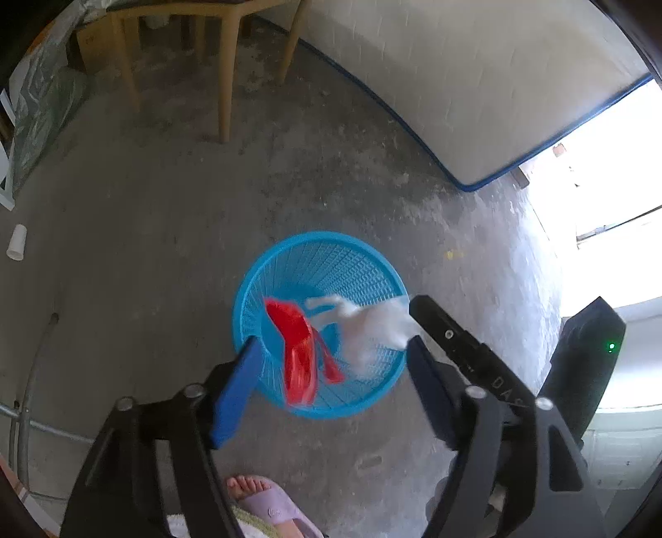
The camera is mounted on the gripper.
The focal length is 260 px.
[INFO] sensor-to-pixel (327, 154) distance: 64 centimeters
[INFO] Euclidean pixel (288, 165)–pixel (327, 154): 12 centimeters
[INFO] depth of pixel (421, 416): 57 centimeters
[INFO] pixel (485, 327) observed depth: 71 centimeters
